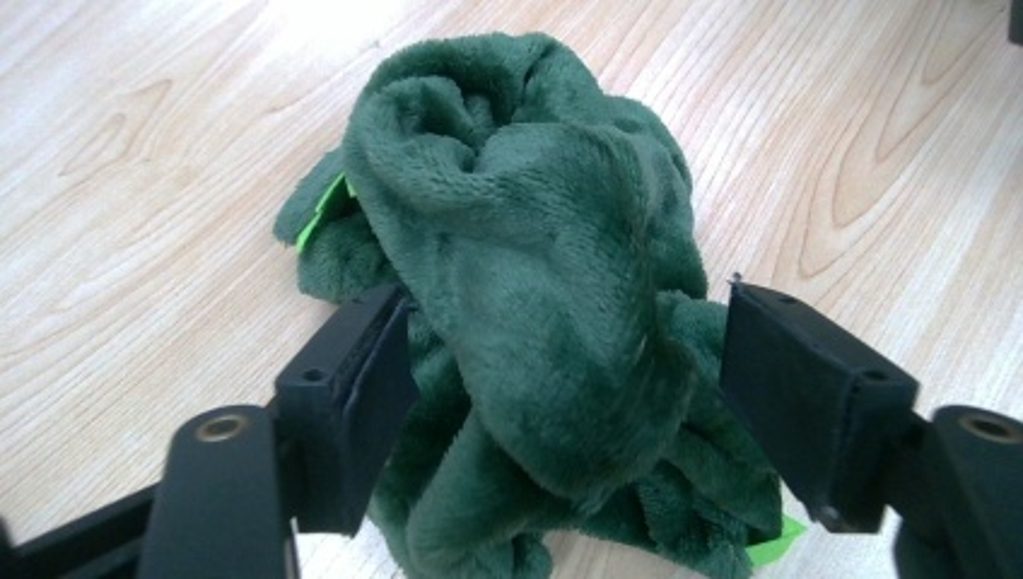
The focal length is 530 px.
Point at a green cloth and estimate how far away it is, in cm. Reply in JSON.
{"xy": [517, 174], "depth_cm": 11.1}
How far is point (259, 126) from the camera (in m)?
0.228
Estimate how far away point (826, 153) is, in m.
0.223
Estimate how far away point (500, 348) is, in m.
0.109
